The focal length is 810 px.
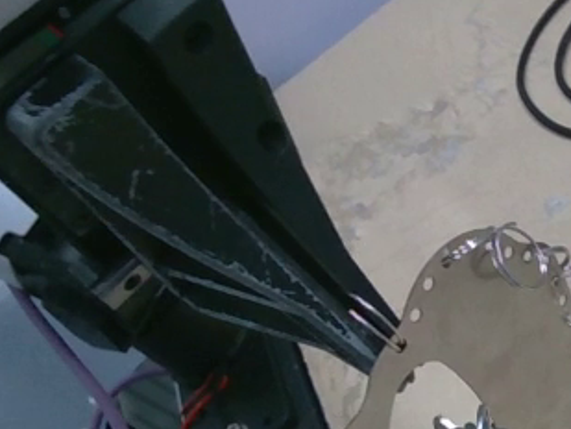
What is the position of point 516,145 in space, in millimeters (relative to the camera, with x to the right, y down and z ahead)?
(147, -45, 502)

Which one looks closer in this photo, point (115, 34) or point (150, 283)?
point (115, 34)

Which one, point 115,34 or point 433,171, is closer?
point 115,34

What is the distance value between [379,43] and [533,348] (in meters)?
0.476

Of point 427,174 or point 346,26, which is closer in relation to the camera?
point 427,174

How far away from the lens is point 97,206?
0.216 m

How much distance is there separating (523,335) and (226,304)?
9.4 centimetres

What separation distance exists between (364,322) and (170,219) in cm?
5.9

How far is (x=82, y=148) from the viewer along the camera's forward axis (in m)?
0.194

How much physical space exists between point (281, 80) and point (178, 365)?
32.8cm

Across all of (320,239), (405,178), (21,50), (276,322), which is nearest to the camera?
(21,50)

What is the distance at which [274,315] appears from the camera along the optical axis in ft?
0.841

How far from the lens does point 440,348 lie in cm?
23.0

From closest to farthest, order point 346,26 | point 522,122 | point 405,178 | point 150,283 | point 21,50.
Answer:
point 21,50 → point 150,283 → point 522,122 → point 405,178 → point 346,26

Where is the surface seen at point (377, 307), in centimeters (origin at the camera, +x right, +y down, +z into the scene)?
(2.6, 2.6, 22.7)

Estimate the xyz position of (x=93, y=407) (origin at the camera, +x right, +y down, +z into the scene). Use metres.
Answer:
(-0.131, 0.136, 0.605)

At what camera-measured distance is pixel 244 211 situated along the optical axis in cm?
22.2

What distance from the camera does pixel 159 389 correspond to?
1.870ft

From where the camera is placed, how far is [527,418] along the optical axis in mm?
252

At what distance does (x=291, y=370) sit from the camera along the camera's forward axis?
0.498 m

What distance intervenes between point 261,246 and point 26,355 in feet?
1.762

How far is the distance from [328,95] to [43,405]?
32.3cm

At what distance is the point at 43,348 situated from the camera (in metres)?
0.700
